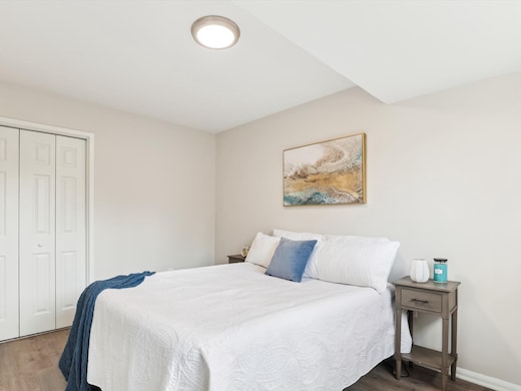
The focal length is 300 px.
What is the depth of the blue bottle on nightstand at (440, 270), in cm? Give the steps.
Edge pixels: (440, 258), (440, 283)
Physical size ≈ 18.3 cm
Size in pixels = 283 - 258 = 25 px
Distance from the camera = focal length × physical size / size in pixels = 300 × 18.3 / 25 = 219.6 cm
